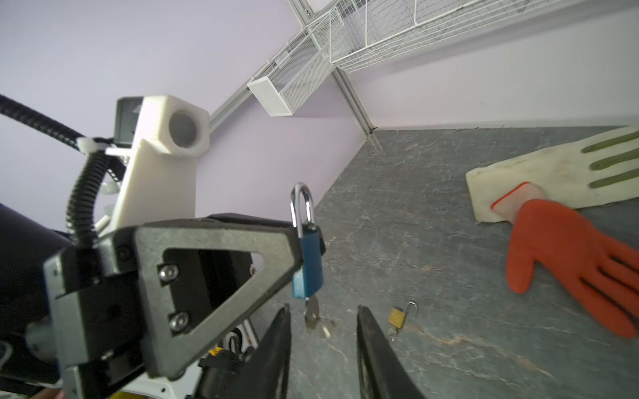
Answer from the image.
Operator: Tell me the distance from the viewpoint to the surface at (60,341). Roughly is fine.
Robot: 9 centimetres
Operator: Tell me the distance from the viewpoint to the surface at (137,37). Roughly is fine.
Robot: 50 centimetres
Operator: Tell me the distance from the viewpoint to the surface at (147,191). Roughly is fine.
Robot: 13 centimetres
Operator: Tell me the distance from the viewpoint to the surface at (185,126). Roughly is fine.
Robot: 14 centimetres
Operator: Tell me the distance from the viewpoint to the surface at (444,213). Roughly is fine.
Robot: 47 centimetres
